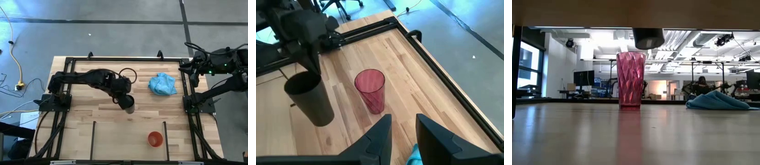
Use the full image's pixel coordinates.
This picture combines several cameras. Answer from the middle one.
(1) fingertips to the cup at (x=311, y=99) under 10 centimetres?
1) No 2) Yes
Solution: 1)
